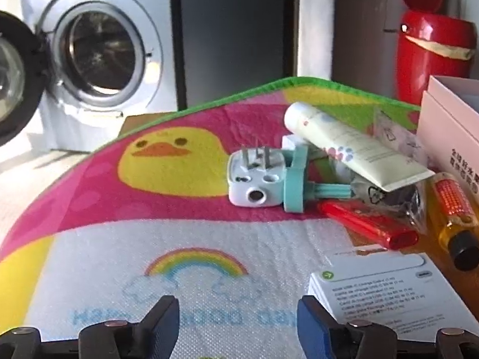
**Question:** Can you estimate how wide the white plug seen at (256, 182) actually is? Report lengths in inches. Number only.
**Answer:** 1.5

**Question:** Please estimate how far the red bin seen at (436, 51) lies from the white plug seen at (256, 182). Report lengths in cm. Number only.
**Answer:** 104.6

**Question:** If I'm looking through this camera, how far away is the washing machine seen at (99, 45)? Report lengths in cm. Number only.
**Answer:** 140.8

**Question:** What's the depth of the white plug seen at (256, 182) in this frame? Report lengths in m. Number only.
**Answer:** 0.278

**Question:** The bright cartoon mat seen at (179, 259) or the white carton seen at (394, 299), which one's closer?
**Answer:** white carton

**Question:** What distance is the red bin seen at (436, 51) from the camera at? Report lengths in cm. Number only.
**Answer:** 105.7

